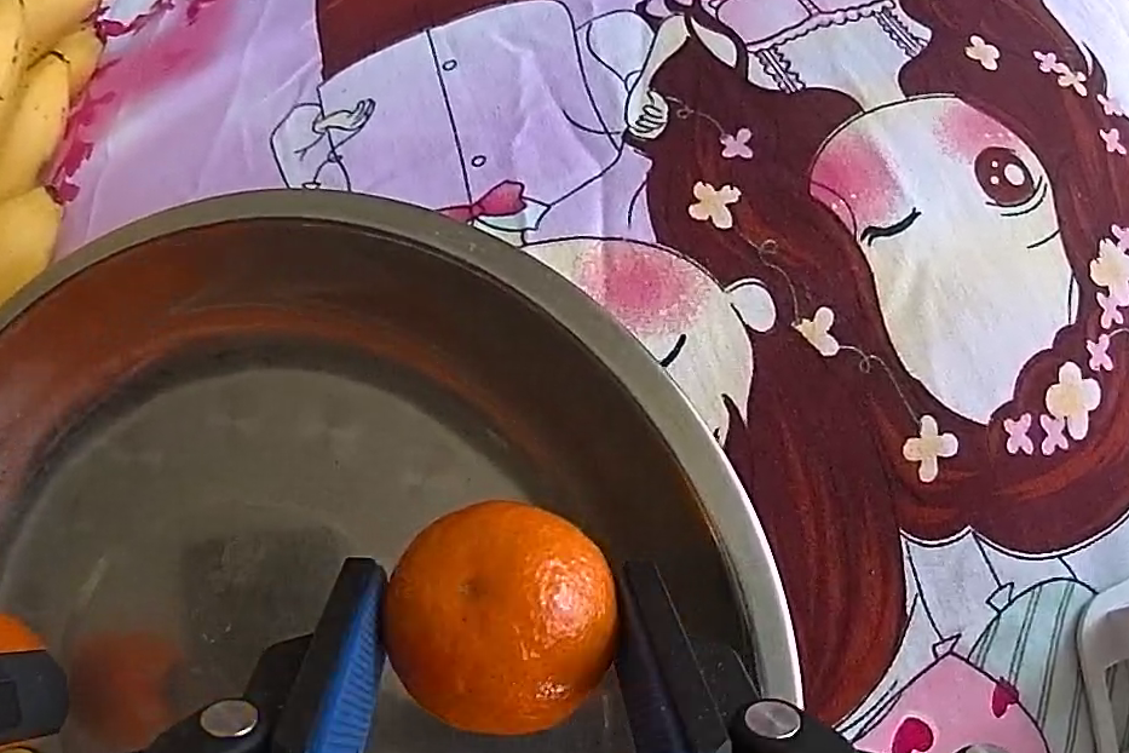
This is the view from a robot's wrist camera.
Between the cartoon-print cloth and the mandarin at <500, 608>, the nearer to the camera turns out to be the mandarin.
The steel bowl at <245, 395> lies at a distance from the cartoon-print cloth at <735, 51> of about 16.7 cm.
The true width of the mandarin at <500, 608> is 3.6 cm.
